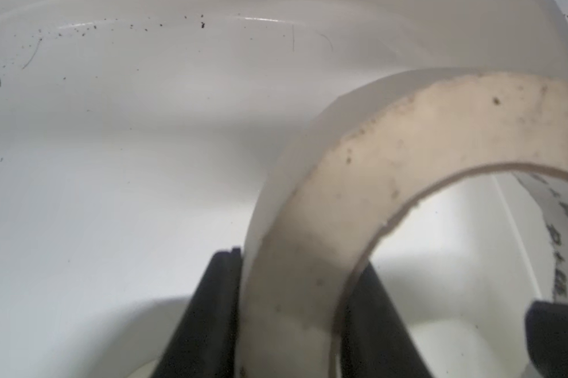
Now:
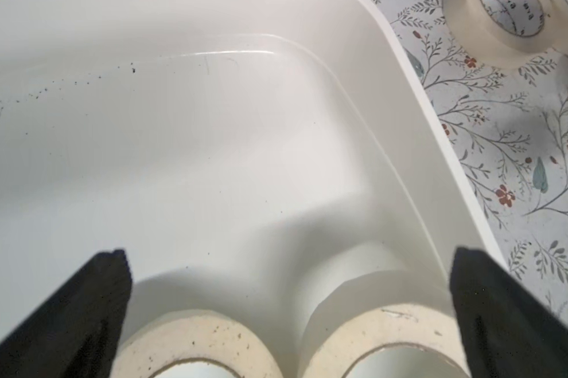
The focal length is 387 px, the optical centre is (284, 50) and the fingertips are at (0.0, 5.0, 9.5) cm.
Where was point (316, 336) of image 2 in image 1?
out of view
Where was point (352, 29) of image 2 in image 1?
[507, 33]
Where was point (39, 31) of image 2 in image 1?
out of view
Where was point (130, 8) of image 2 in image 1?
out of view
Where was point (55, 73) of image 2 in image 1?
[110, 8]
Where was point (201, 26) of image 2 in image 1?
out of view
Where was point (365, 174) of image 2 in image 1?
[473, 234]
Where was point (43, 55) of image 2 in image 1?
out of view
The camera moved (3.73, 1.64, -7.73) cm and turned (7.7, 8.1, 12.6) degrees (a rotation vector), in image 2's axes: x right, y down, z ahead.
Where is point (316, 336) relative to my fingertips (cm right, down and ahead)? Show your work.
In image 1: out of view, so can't triangulate
Depth by eye ≈ 21.4 cm
Right of the camera ≈ 1.8 cm
Down from the camera ≈ 14.8 cm
Offset = (right, down, depth) - fingertips = (1.8, 14.8, 21.4) - (0.0, 5.0, 9.5) = (1.8, 9.8, 11.9) cm
Between the fingers? no
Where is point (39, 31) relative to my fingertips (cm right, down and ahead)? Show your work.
In image 1: out of view, so can't triangulate
Depth by eye ≈ 24.7 cm
Right of the camera = (x - centre x) · depth / focal length = (39 - 284) · 24.7 / 387 = -15.6 cm
Down from the camera = (y - centre y) · depth / focal length = (31 - 50) · 24.7 / 387 = -1.2 cm
Offset = (right, down, depth) - fingertips = (-15.6, -1.2, 24.7) - (0.0, 5.0, 9.5) = (-15.6, -6.2, 15.2) cm
Between the fingers? no
